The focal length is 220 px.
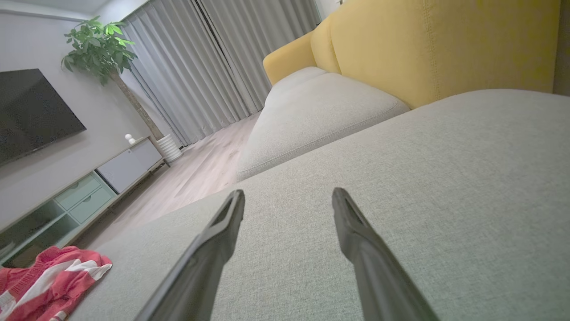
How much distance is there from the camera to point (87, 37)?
95.77 inches

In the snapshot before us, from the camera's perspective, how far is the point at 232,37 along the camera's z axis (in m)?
3.216

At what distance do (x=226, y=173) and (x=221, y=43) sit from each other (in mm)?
2530

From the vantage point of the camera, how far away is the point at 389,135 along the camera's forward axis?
1.199ft

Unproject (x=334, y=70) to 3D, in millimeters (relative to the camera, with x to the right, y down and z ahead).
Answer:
(358, -789, 1594)

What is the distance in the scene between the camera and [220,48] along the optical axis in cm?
329.1

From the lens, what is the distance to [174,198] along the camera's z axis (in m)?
1.841

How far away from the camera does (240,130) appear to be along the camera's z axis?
299.9 centimetres

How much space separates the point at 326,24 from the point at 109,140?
2787mm

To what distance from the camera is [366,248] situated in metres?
0.074

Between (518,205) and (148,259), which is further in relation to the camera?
(148,259)

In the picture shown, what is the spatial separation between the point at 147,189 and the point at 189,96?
184.4 cm

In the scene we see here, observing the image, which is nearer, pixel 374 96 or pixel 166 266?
pixel 166 266

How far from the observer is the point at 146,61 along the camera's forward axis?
337.2 cm

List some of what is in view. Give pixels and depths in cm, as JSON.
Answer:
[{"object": "potted plant", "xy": [100, 47], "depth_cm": 250.1}, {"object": "garment", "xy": [49, 281], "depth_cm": 35.0}, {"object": "TV cabinet", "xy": [80, 191], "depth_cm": 185.1}]

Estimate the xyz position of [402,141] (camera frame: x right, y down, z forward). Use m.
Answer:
(0.178, -0.056, 0.331)

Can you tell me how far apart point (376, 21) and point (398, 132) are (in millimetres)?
493

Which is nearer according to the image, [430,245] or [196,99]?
[430,245]
